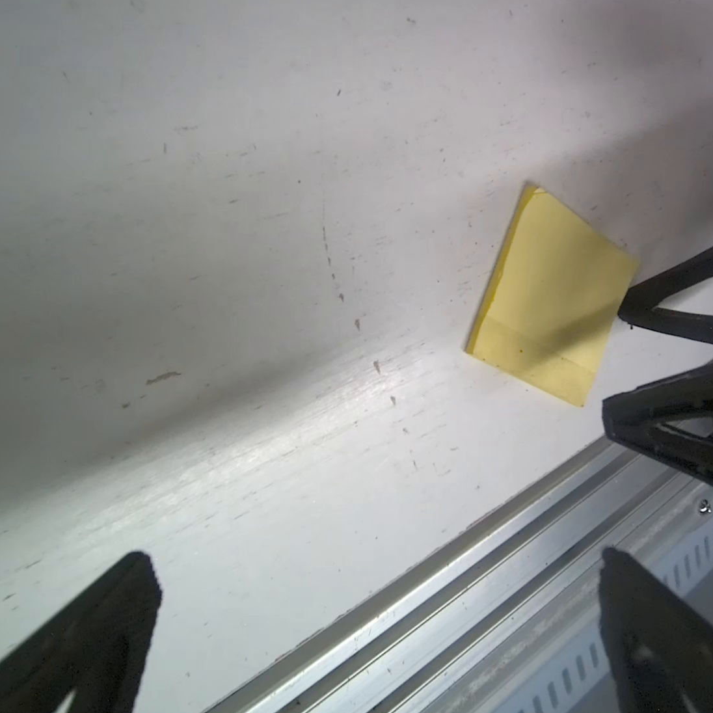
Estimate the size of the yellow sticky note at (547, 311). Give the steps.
Real size ~ 7.8 cm
Edge pixels: (522, 379), (583, 220)
Size in pixels = sqrt((583 - 522)**2 + (379 - 220)**2) = 170 px
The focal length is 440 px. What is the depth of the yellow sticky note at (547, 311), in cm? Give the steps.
Distance = focal length * real size / size in pixels = 440 * 7.8 / 170 = 20.2 cm
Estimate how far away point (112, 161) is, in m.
0.13
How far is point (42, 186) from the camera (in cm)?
12.7
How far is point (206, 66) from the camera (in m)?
0.14
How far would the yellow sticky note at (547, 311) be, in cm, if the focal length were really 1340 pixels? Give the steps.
Distance = focal length * real size / size in pixels = 1340 * 7.8 / 170 = 61.5 cm
